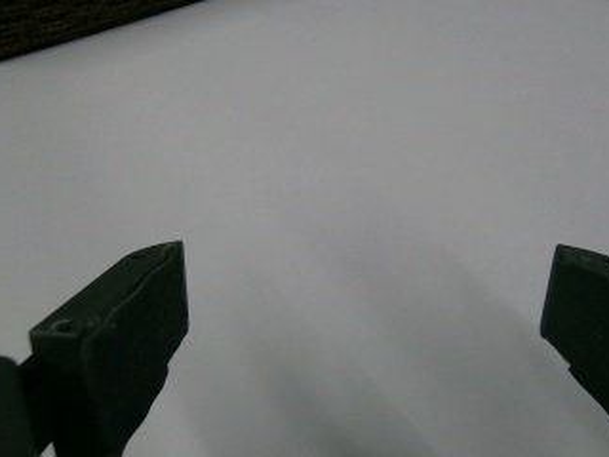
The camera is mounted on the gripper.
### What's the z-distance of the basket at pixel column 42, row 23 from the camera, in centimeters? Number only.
33.0

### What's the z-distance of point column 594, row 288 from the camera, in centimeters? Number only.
7.3

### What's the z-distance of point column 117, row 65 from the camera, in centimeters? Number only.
32.4

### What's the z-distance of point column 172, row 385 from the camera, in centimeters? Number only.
15.6

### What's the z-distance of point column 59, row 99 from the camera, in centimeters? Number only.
29.7

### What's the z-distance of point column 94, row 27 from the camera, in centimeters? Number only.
35.2

